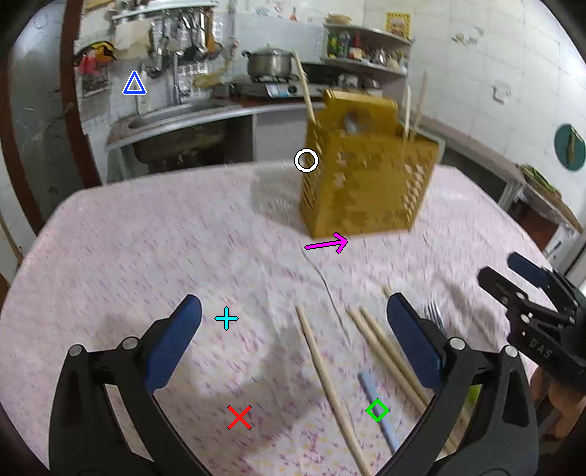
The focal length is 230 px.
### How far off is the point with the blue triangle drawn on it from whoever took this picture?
~790 mm.

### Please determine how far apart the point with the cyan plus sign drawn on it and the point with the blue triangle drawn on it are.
~1343 mm.

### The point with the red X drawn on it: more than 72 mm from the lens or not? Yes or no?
Yes.

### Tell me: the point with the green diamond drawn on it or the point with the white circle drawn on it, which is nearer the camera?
The point with the green diamond drawn on it.

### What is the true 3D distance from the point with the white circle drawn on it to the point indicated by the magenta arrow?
~108 mm.

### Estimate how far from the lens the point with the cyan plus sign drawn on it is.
~184 mm.

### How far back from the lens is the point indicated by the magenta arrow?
~269 mm.

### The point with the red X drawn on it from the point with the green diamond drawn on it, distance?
~105 mm.

